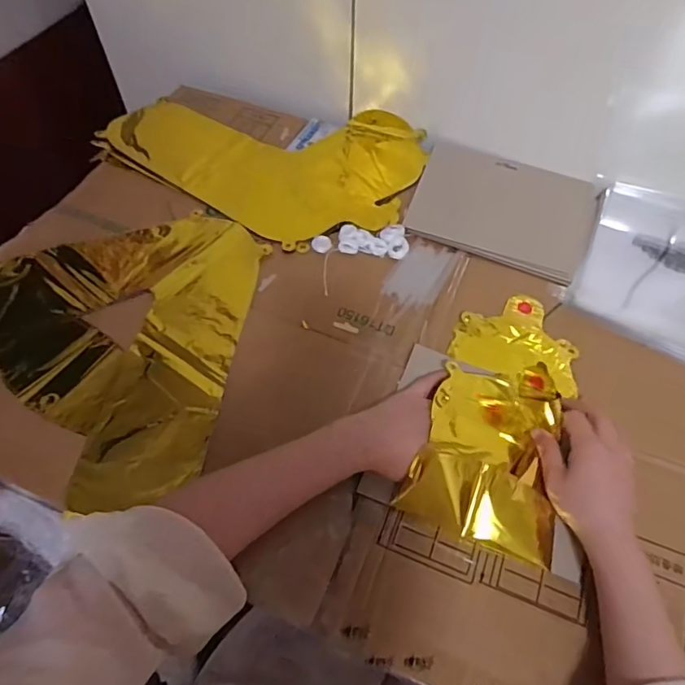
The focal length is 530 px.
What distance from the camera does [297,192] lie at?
2.143 feet

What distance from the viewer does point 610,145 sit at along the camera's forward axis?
25.18 inches

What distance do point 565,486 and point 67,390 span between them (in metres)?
0.46

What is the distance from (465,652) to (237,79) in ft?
2.57

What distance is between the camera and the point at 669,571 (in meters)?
0.44

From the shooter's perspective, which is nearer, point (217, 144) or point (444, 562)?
point (444, 562)

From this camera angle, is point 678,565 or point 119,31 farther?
point 119,31

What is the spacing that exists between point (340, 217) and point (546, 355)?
0.919 ft

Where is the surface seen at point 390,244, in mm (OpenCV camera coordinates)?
(54, -112, 604)

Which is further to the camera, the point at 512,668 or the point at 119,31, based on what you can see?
the point at 119,31

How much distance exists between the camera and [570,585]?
1.406 ft

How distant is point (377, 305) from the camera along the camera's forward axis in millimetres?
564

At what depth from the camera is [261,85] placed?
0.79 metres

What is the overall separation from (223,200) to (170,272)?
0.386 ft

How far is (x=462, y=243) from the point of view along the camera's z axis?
0.62 m

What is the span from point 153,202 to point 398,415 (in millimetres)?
402

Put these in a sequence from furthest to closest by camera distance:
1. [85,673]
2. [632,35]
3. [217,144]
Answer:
[217,144], [632,35], [85,673]

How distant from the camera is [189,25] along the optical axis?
77.0 cm

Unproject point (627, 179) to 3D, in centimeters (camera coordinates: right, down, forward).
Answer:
(35.4, -20.2, 65.5)

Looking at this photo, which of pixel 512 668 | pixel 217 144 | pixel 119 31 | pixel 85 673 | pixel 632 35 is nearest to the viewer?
pixel 85 673

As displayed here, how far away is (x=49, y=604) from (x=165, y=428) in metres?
0.18

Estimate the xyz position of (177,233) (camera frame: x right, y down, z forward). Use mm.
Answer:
(-192, -128, 617)

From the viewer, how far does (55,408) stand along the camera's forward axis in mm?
498
